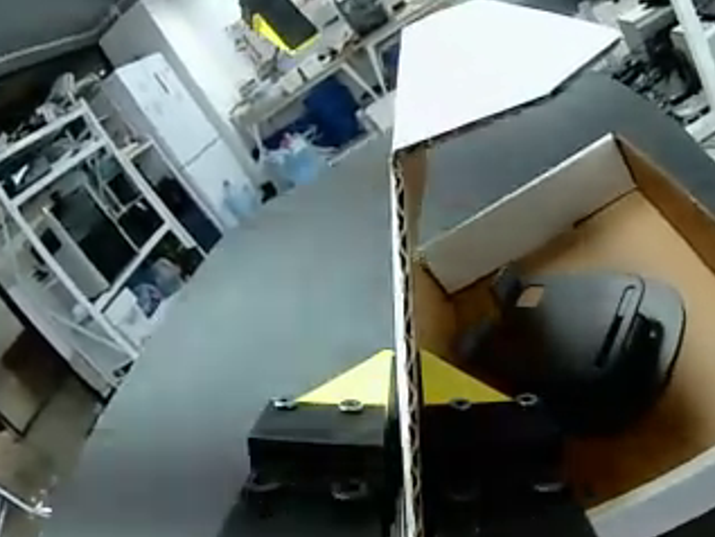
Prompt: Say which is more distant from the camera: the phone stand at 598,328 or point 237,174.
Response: point 237,174

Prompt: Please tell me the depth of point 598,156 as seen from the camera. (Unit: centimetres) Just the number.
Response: 23.2

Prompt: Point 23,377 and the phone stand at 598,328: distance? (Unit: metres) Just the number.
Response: 4.257

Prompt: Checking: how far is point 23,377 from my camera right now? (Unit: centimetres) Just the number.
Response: 317.2

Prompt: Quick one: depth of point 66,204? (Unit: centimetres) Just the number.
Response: 284.2

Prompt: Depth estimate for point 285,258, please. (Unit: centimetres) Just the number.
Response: 56.0

